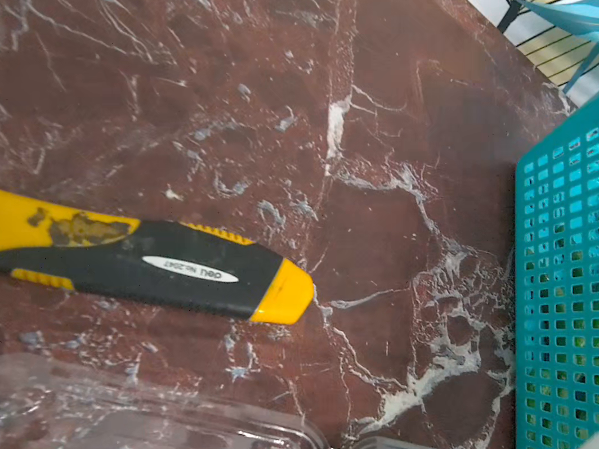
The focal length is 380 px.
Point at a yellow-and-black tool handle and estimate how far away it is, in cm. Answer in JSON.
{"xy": [202, 268], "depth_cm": 16.3}
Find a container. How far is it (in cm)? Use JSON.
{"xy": [79, 448], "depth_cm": 15.2}
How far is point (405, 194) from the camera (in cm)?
25.7
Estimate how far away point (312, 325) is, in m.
0.21
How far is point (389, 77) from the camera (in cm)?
25.9
